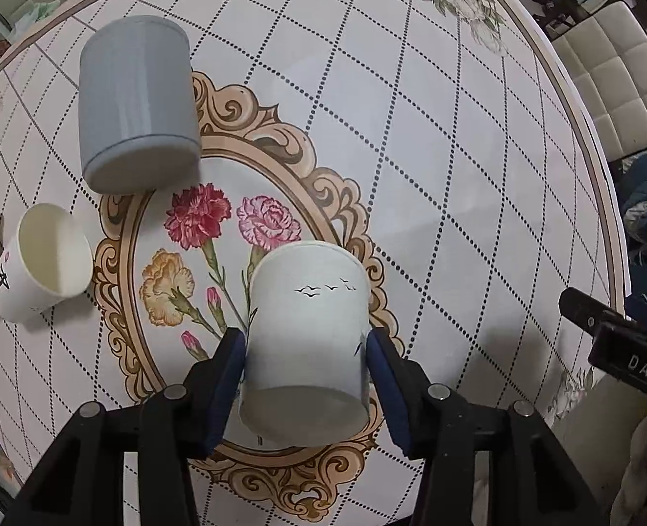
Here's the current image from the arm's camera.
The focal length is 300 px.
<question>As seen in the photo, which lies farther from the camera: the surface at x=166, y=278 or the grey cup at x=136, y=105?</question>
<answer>The surface at x=166, y=278.</answer>
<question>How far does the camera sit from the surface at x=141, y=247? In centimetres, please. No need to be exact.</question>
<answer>19 cm.</answer>
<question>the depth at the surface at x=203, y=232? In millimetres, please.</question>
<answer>196 mm.</answer>
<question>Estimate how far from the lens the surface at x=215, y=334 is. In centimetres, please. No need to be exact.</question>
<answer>20 cm.</answer>
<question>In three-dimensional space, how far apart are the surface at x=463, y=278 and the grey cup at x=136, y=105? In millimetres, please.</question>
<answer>249 mm.</answer>
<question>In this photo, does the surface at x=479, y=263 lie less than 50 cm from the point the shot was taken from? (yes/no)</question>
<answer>Yes.</answer>
